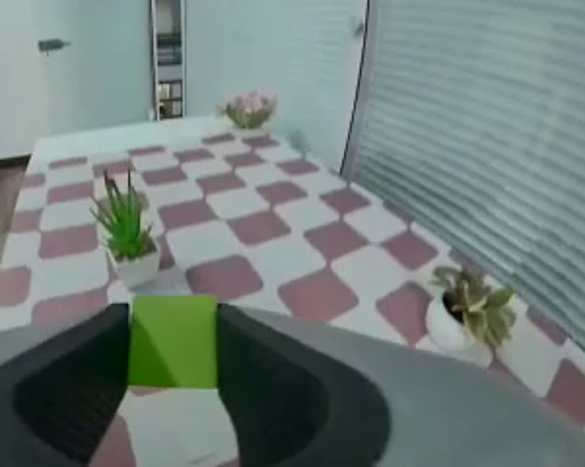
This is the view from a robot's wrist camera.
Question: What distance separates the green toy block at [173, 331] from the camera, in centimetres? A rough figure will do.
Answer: I'd say 10cm.

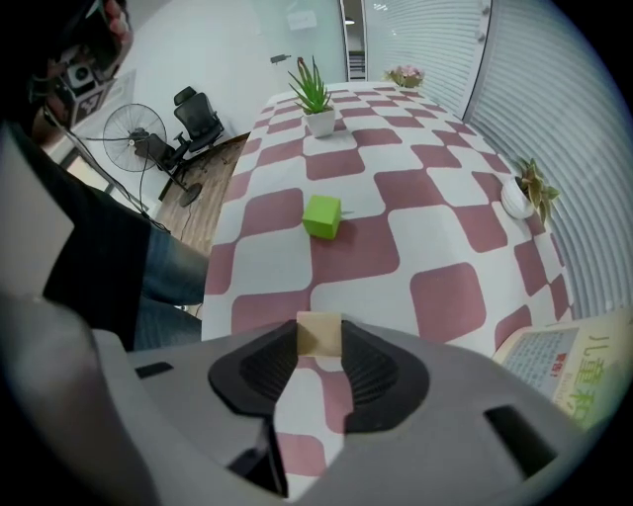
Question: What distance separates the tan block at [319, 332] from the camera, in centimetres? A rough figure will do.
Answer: I'd say 10cm.

